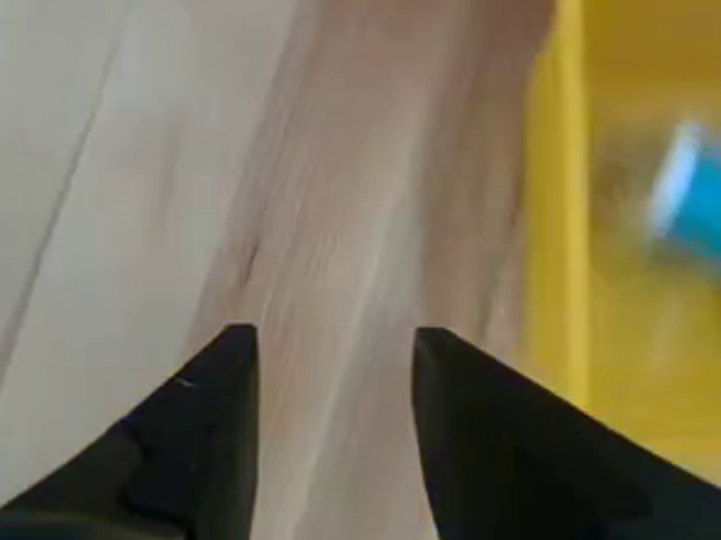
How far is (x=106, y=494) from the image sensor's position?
6.0 cm

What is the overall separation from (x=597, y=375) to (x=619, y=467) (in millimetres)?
168

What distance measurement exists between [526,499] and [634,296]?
0.575 feet

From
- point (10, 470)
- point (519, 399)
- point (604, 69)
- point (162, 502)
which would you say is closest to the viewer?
point (162, 502)

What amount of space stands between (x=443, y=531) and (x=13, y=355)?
0.497 feet

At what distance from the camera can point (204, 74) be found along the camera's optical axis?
0.710ft

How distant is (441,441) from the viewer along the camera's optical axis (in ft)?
0.309

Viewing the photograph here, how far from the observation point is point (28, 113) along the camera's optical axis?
20.8 cm

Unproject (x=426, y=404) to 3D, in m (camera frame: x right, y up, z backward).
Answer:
(0.008, -0.016, -0.099)

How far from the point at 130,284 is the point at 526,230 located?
0.365ft

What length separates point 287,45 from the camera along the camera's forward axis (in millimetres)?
221

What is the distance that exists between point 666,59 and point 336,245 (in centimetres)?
10.5

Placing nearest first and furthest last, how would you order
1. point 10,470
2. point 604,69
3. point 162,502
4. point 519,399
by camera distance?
point 162,502
point 519,399
point 10,470
point 604,69

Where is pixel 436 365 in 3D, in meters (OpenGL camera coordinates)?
(0.008, -0.011, -0.095)

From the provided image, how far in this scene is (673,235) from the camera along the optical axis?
0.215 meters

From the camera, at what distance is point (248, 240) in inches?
8.59

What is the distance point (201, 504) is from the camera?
62 millimetres

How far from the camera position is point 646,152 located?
0.731 feet

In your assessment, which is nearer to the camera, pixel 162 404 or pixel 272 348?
pixel 162 404

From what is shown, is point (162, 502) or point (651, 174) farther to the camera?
point (651, 174)

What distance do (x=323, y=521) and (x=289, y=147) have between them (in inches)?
4.07

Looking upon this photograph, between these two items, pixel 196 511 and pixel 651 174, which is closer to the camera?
pixel 196 511

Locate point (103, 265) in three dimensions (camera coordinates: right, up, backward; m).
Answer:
(-0.071, 0.001, -0.211)
